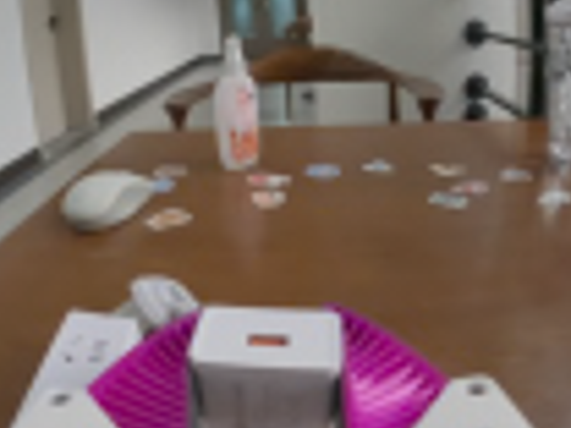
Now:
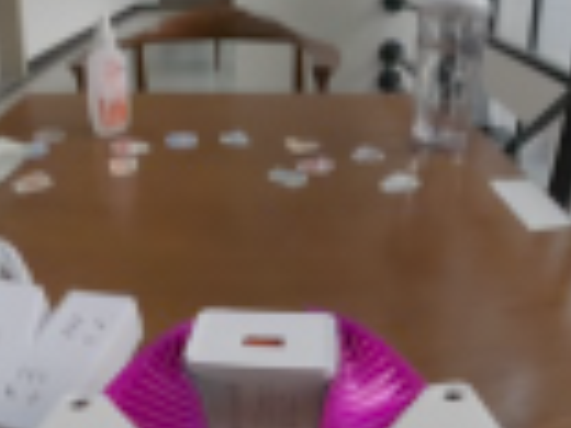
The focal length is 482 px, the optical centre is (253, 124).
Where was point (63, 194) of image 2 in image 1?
[203, 229]
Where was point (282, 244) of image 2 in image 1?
[471, 264]
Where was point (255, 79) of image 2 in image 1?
[339, 122]
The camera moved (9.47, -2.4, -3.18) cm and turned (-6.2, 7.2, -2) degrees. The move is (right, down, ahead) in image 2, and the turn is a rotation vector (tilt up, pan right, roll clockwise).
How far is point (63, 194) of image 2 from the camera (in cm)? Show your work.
In image 1: (203, 229)
Lens distortion: too large to triangulate
Depth ≈ 45.5 cm
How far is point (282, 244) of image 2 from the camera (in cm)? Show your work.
In image 1: (471, 264)
Lens distortion: too large to triangulate
Depth ≈ 38.6 cm
